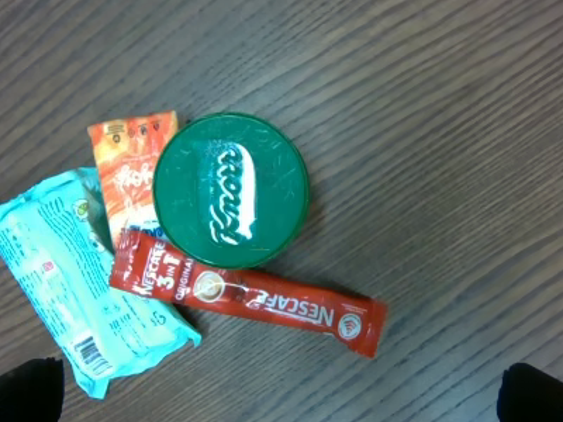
Q1. From the viewpoint of someone looking back toward the camera, is the teal packet seen at <116, 331> left of the green lid?
A1. No

Q2. To increase the gap between the barcode and the green lid by moving only the barcode, do I sweep it left or right in the image?
A2. Left

